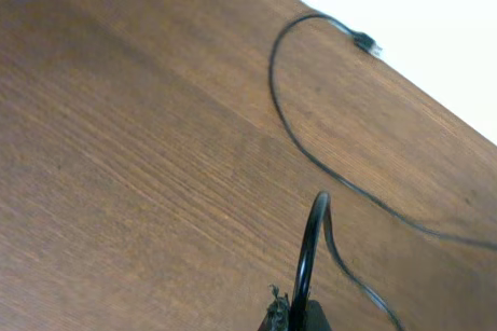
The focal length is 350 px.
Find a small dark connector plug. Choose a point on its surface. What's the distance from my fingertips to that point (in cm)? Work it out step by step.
Where the fingertips would meet: pixel (298, 318), depth ≈ 9.5 cm
Small dark connector plug: pixel (364, 42), depth ≈ 36.0 cm
Ahead = object depth - fingertip depth = 36.0 - 9.5 = 26.5 cm
Right of the fingertips ≈ 6.6 cm
Down from the fingertips ≈ -19.1 cm
Distance = √(ahead² + right² + down²) = √(26.5² + 6.6² + (-19.1)²) = 33.3 cm
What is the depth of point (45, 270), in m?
0.242
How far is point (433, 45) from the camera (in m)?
0.334
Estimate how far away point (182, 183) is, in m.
0.283
